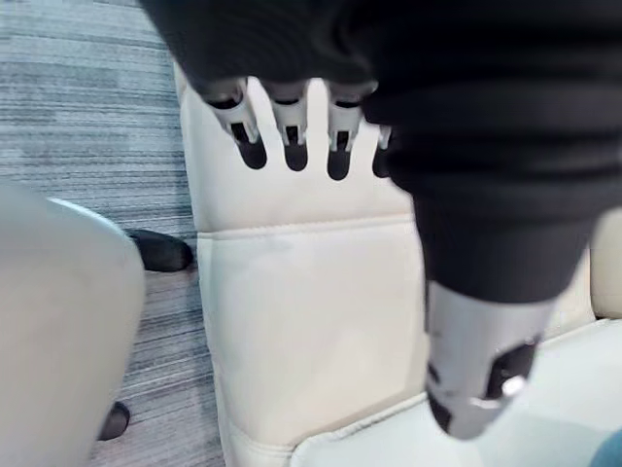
Depth to the surface at <295, 208>, please.

Maybe 306mm.

I'd like to know which is nearer the camera: the surface at <445, 358> or the surface at <206, 186>.

The surface at <445, 358> is closer to the camera.

What distance is the surface at <559, 243> from the camera at?

Estimated at 46mm.

What is the distance between the surface at <206, 186> and the surface at <559, 243>, measured point to point?

My estimate is 321mm.

If you stretched a string from the surface at <445, 358> straight to the surface at <295, 208>, how long would it be?

About 255mm, straight-line.

What's the depth of the surface at <274, 382> in this frame?

Looks like 297mm.

Is the surface at <517, 210> nearer to the camera than the surface at <280, 188>, or the other way round?

The surface at <517, 210> is nearer.

